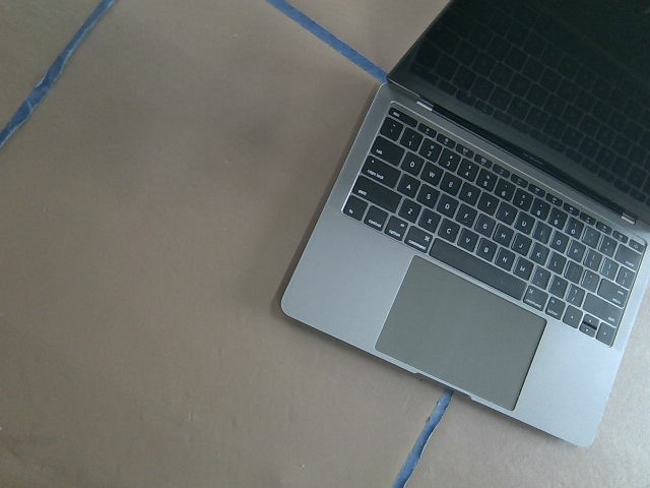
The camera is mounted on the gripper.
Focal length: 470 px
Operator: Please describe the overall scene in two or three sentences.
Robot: An open grey laptop with black keys and a dark screen rests at an angle on the right side of a brown, paper-like surface. Strips of blue tape run across the surface at the upper left, at the top and near the bottom. The rest of the surface is largely bare.
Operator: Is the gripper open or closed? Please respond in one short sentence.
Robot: No gripper is visible in the photo, so its state cannot be determined.
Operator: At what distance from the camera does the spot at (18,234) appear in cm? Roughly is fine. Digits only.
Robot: 34
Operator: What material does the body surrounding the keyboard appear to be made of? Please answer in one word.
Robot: Metal
